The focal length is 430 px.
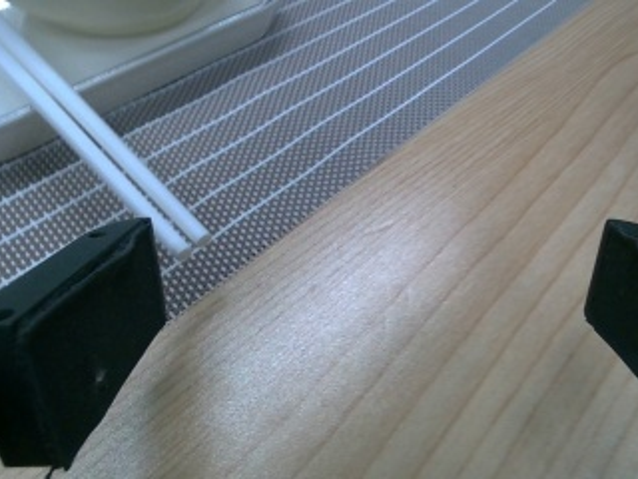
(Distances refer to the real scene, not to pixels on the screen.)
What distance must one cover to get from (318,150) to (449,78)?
0.224 ft

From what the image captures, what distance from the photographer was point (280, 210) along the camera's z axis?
134 millimetres

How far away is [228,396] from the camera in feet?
0.34

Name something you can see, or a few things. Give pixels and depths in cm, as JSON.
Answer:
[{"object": "white chopsticks", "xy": [84, 130], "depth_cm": 11.7}, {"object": "striped placemat", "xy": [323, 110], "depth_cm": 15.8}]

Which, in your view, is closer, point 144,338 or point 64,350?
point 64,350

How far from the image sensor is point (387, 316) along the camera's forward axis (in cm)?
11.7

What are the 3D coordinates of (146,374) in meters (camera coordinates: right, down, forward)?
(-0.041, 0.033, 0.107)

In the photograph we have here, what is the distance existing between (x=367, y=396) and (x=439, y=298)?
0.03m

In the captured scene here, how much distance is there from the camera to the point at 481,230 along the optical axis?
0.13 m

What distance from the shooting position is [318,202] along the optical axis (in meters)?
0.14

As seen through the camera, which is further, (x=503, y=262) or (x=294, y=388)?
(x=503, y=262)

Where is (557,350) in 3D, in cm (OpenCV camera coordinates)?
(6.5, 3.0, 11.3)

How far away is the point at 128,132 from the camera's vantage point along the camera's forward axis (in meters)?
0.15

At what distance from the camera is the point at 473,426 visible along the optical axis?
0.10m

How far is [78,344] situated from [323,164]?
0.312 feet

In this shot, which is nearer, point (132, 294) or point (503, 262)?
point (132, 294)

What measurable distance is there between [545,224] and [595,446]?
0.216ft

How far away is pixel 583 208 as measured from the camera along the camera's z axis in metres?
0.14
